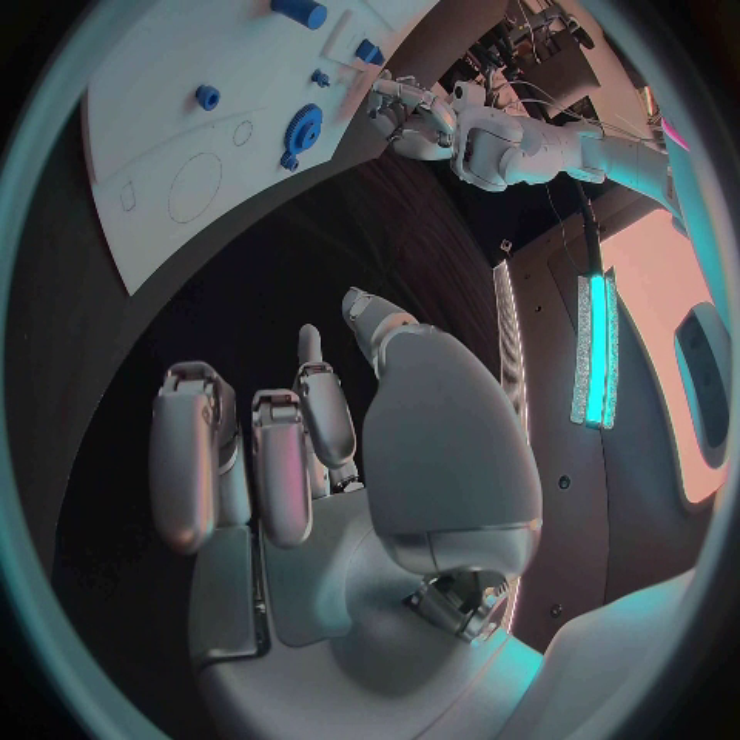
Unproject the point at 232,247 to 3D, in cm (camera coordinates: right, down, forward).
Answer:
(-21.0, -15.6, 26.8)

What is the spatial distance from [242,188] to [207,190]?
59 millimetres

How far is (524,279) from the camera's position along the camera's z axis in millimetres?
2085

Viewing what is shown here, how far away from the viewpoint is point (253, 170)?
0.610 feet

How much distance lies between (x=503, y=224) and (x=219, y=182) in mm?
3269

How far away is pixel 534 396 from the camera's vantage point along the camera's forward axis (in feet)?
4.93

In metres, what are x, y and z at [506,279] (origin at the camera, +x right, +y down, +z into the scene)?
(1.958, -0.994, 2.362)

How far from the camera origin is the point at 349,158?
1.472ft

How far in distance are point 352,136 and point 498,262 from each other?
3.13 meters

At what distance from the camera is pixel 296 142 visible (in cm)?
19.9

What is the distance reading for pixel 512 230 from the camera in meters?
2.22

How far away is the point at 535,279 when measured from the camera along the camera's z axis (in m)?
1.93

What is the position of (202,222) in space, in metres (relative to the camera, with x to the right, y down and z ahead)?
(-0.185, -0.135, 0.172)

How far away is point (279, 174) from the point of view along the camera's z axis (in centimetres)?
24.1

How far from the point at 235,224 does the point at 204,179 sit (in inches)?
5.39

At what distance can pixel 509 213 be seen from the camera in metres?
2.10
